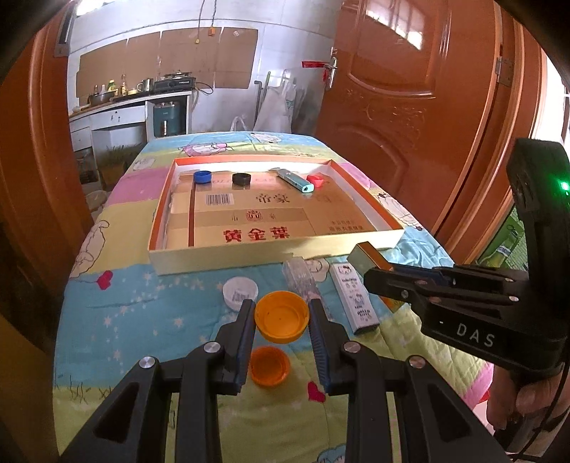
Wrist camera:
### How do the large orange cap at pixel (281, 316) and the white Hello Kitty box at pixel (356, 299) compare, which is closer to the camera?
the large orange cap

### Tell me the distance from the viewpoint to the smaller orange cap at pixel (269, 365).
143 millimetres

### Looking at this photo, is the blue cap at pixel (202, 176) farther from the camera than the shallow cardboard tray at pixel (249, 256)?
yes

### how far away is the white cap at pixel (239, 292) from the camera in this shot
184 millimetres

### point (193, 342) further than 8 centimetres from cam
yes

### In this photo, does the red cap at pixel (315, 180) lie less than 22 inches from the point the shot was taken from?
yes

